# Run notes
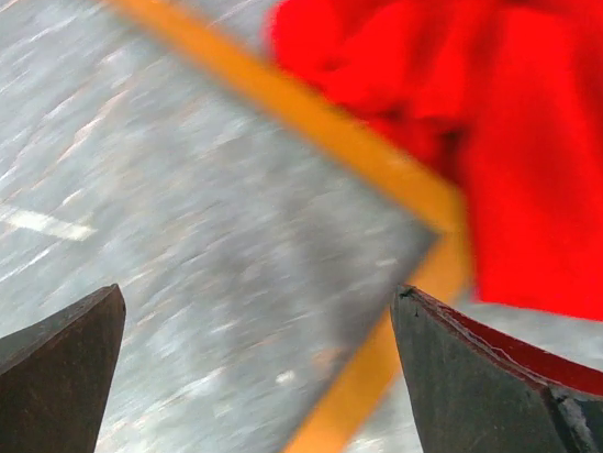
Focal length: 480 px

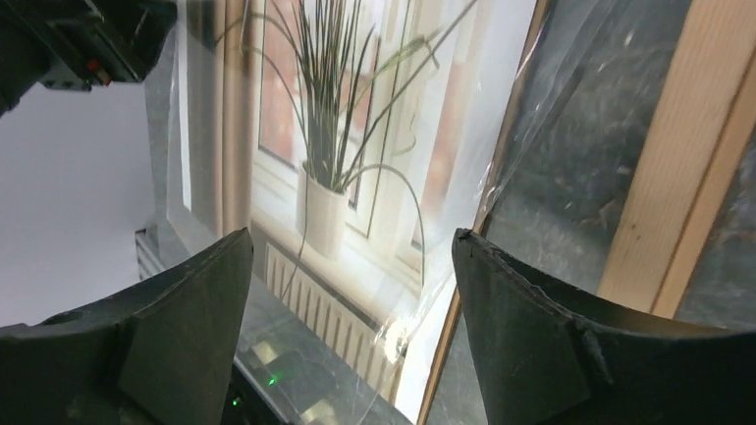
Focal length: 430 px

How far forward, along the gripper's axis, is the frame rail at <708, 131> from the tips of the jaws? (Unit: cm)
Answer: Still 0.6 centimetres.
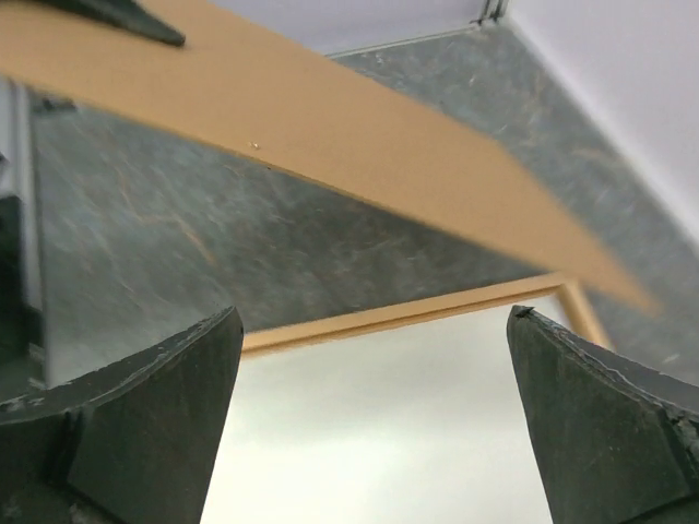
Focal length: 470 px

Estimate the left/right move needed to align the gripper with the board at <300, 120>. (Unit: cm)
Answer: 4.5 centimetres left, approximately.
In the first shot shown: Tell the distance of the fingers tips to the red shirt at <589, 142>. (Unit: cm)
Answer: I'd put it at 14.7 centimetres.
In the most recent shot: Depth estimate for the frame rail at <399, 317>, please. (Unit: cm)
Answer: Roughly 46.5 centimetres.
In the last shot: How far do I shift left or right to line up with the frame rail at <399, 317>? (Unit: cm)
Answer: Best guess: 2.2 centimetres right.
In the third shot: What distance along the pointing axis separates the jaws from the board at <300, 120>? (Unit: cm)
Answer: Roughly 16.1 centimetres ahead of the tips.
